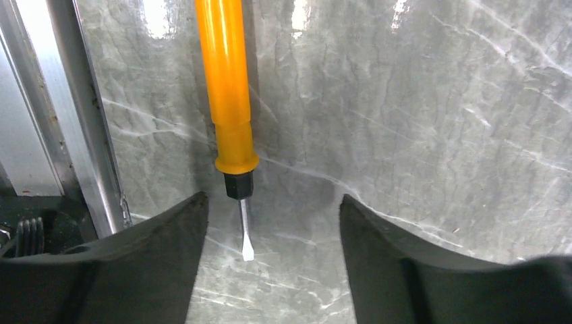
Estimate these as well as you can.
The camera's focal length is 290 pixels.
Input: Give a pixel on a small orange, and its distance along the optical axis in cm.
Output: not in this picture
Input: Tell me the sideways distance I'd have to cover to line up with the orange-handled screwdriver seen at 230,101. Answer in cm.
Output: left: 1.5 cm
